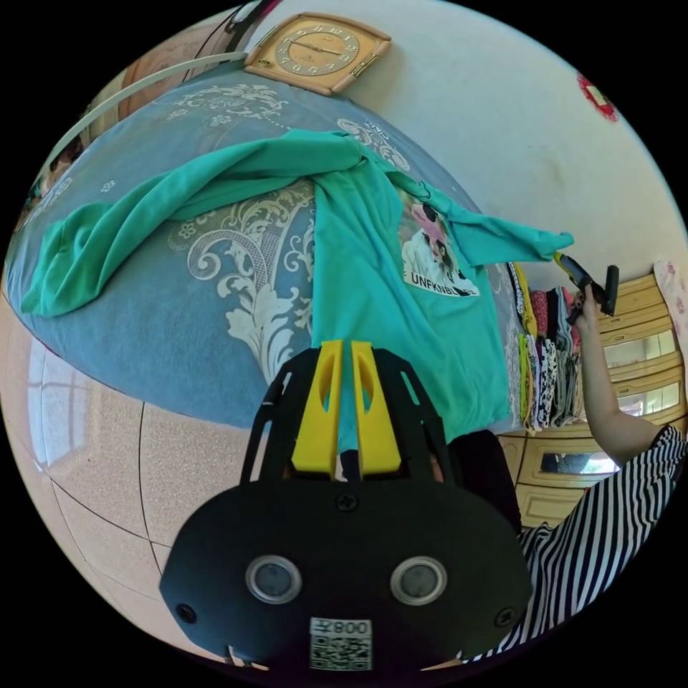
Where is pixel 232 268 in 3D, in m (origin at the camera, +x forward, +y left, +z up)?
(0.178, 0.118, 0.084)

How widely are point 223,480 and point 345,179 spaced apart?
0.955 m

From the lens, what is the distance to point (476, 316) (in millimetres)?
431

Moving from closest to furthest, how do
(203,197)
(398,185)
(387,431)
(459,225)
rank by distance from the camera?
(387,431) → (203,197) → (398,185) → (459,225)

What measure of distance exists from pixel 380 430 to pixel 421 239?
41.4cm

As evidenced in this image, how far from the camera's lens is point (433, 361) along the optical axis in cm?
29.3

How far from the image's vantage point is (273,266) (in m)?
0.201

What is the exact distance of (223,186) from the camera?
0.508 feet

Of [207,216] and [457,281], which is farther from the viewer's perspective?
[457,281]

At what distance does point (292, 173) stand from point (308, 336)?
226mm

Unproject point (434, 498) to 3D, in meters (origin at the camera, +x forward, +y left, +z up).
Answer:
(0.046, -0.026, -0.043)

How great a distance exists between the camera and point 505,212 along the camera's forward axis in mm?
715

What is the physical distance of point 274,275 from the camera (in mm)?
200

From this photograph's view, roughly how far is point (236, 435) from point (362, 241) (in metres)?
0.741

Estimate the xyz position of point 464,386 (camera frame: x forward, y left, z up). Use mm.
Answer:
(330, -215, -67)

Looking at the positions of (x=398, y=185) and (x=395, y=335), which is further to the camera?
(x=398, y=185)

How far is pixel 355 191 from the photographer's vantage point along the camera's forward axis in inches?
10.36

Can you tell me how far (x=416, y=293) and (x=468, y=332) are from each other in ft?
0.564

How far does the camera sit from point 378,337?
251mm

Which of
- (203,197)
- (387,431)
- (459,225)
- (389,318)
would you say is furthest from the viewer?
(459,225)

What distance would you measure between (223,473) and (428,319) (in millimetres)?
837

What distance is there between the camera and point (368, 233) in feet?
0.897

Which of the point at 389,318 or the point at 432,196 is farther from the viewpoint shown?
the point at 432,196
